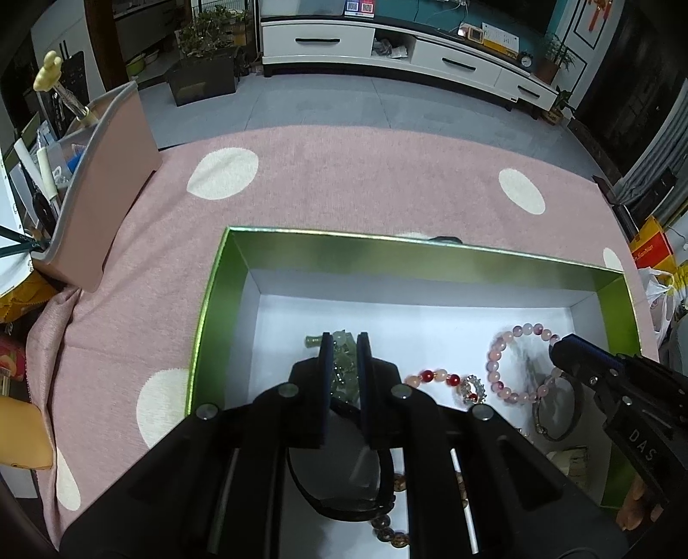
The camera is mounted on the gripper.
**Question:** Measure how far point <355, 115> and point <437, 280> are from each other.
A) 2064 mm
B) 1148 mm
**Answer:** B) 1148 mm

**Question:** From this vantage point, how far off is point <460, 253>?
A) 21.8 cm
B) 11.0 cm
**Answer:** B) 11.0 cm

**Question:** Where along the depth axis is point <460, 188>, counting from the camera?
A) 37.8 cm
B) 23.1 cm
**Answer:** B) 23.1 cm

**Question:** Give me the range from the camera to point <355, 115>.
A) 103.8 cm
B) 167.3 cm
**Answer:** A) 103.8 cm

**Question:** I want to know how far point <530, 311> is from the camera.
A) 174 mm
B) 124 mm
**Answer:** A) 174 mm

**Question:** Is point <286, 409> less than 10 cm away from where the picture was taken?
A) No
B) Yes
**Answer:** B) Yes

